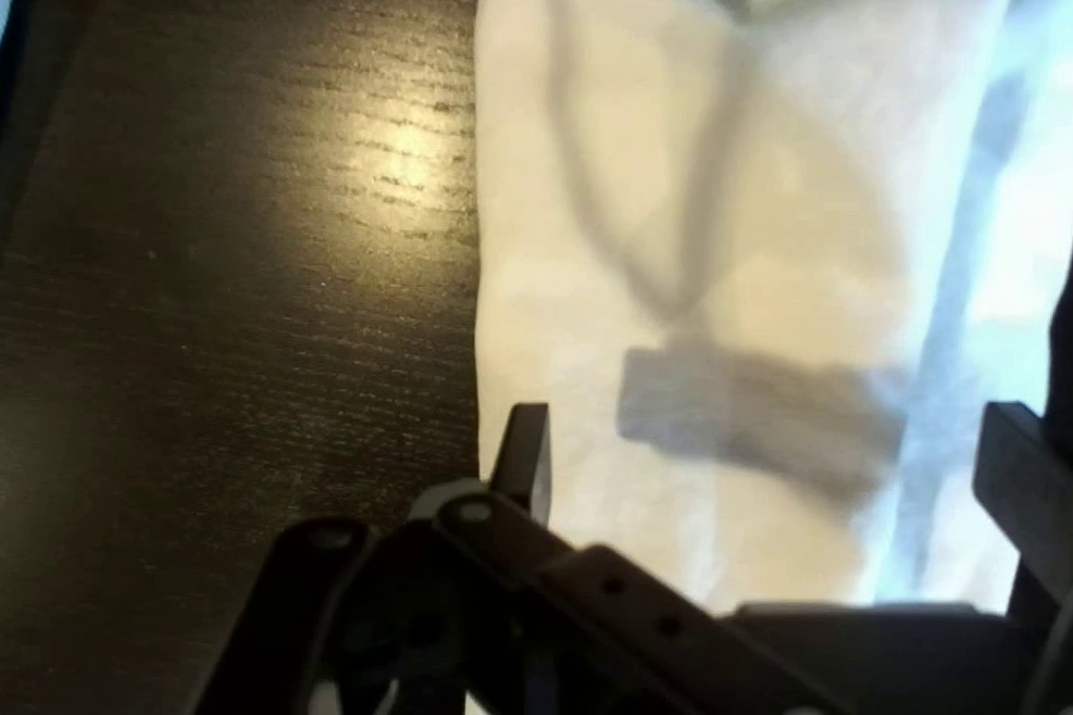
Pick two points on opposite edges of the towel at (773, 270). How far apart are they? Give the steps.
Physical span ≈ 14.4 cm
Edges: (482, 270), (1064, 270)
Apparent span = 1064 − 482 = 582 px
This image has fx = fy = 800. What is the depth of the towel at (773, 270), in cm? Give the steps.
Distance = focal length × physical span ÷ apparent span = 800 × 14.4 ÷ 582 = 19.8 cm
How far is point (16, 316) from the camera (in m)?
0.263
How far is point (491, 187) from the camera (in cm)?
20.8
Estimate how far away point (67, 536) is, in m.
0.287
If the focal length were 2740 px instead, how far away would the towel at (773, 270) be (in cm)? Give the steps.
Distance = focal length × physical span ÷ apparent span = 2740 × 14.4 ÷ 582 = 67.8 cm
